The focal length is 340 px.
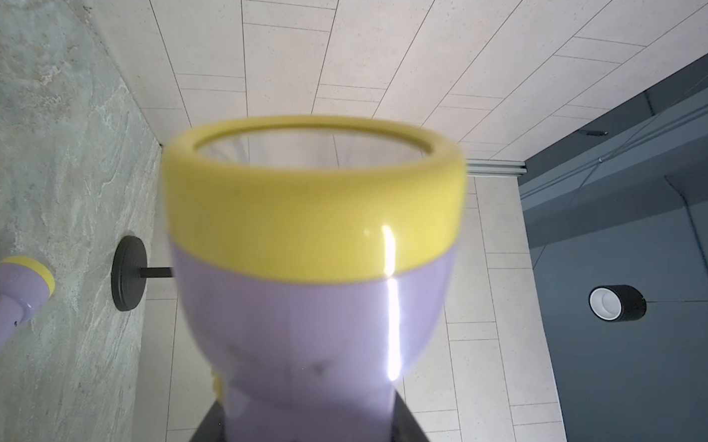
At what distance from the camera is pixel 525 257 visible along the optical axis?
37.39 inches

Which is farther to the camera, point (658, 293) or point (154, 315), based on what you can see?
point (658, 293)

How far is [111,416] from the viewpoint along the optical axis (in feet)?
1.511

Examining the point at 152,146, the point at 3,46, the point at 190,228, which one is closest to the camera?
the point at 190,228

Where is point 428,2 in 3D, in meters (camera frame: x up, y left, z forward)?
(0.277, -0.097, 0.459)

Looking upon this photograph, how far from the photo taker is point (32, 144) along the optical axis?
27.4 cm

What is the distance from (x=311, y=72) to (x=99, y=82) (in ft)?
1.029

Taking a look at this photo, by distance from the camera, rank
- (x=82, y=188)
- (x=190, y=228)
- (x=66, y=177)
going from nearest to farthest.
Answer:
(x=190, y=228)
(x=66, y=177)
(x=82, y=188)

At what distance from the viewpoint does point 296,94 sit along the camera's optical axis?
1.978 feet

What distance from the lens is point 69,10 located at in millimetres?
323

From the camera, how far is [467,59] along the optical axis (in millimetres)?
573

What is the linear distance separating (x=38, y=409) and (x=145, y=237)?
1.069 ft

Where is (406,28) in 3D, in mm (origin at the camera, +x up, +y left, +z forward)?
(264, -72, 495)

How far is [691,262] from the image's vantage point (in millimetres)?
2455

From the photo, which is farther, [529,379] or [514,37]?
[529,379]

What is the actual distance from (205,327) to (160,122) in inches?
27.94

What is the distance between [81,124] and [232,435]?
0.442 meters

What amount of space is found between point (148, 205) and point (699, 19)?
91.9 cm

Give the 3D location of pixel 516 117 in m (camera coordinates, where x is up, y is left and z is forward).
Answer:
(0.206, -0.334, 0.755)

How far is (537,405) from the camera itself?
863 millimetres

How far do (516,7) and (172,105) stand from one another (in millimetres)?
580

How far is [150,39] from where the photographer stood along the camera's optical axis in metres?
0.446
